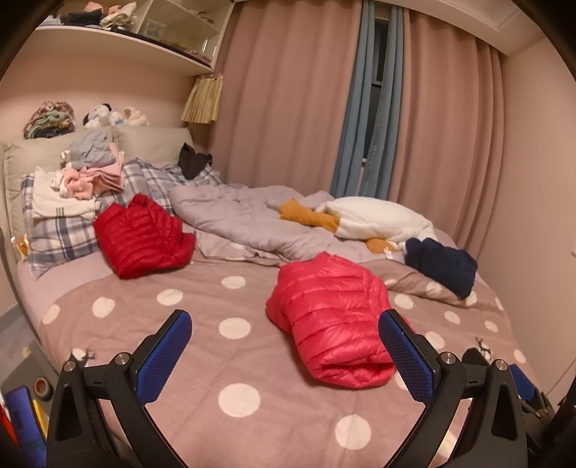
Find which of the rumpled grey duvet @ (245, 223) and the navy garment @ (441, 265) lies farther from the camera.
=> The rumpled grey duvet is the more distant one.
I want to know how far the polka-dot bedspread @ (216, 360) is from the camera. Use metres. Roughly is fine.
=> Its depth is about 0.36 metres.
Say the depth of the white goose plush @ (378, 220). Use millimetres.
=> 842 millimetres from the camera.
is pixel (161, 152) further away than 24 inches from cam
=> yep
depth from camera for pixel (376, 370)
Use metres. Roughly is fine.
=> 0.33 metres or so.
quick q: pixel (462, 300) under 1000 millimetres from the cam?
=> yep
